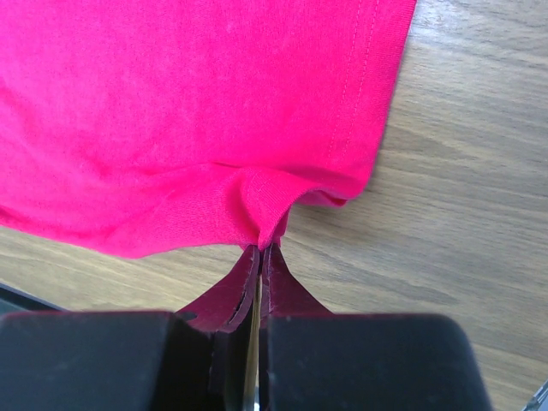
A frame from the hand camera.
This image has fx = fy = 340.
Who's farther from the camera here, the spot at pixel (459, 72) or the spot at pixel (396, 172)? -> spot at pixel (396, 172)
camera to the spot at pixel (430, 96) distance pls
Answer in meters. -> 0.143
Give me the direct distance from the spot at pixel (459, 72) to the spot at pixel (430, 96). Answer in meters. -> 0.014
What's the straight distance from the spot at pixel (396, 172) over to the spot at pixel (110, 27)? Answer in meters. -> 0.157
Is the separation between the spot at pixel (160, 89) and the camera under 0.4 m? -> Yes
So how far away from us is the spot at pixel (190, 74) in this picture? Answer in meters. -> 0.164
